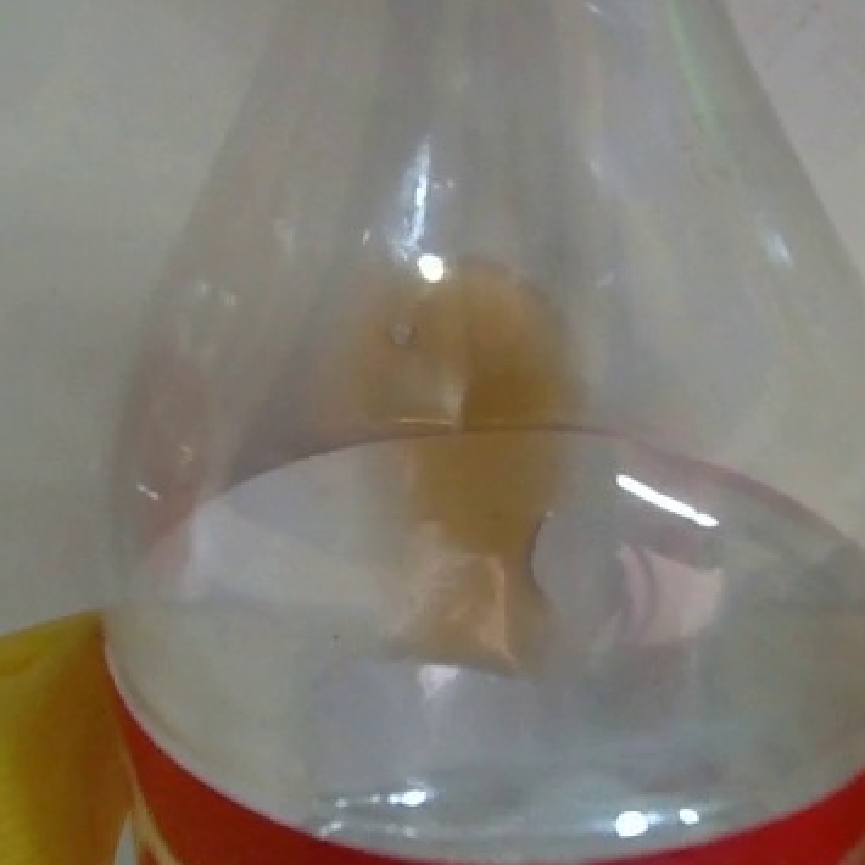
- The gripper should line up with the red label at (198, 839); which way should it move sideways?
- Left
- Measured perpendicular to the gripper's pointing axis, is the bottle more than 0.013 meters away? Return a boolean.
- True
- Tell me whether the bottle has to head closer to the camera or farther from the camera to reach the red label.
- Closer
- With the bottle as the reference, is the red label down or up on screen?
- Down
